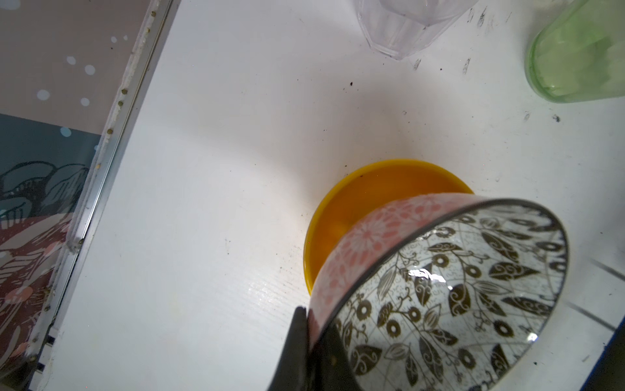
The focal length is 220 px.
Query: How far the fingers are from the patterned bowl seen at (437, 289)?
1. 1.2 cm
2. 4.2 cm
3. 2.3 cm
4. 7.9 cm
Result: 4
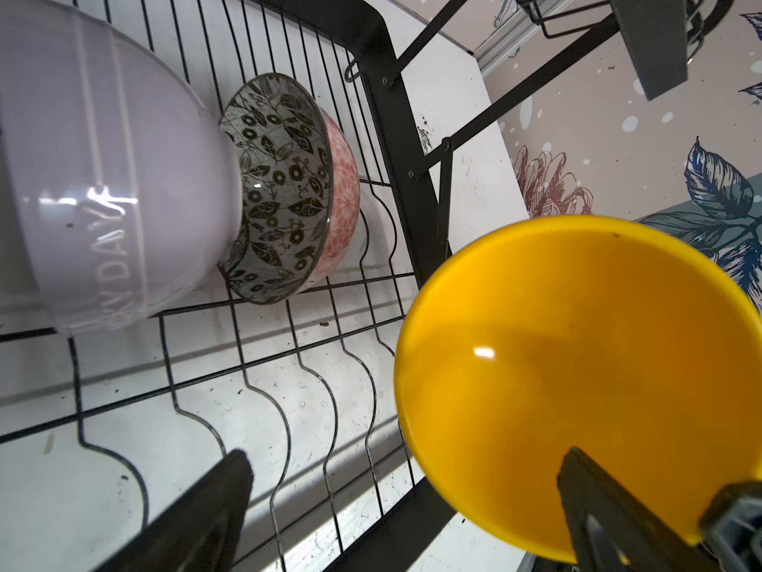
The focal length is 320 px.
Query: How far the fingers are from the dish rack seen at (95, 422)?
1. 7.6 cm
2. 23.7 cm
3. 16.2 cm
4. 11.1 cm
Result: 3
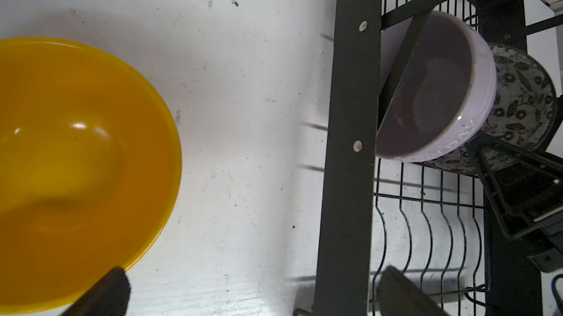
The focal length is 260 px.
Query: How far the fingers are from the yellow bowl seen at (34, 151)?
1. 7.4 cm
2. 14.3 cm
Result: 2
